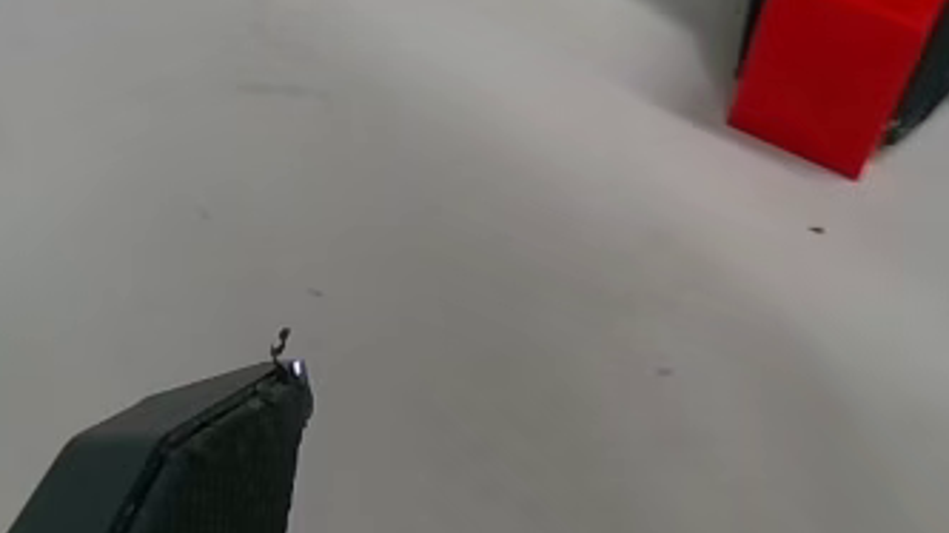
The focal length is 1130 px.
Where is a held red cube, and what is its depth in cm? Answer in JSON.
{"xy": [844, 44], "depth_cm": 22.7}
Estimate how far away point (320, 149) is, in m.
0.216
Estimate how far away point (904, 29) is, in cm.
22.0
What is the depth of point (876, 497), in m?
0.180
